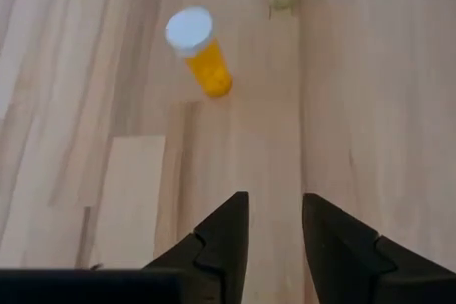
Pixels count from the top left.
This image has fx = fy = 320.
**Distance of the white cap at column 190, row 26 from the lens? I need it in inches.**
7.1 inches

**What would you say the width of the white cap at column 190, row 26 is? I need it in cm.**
2.7 centimetres

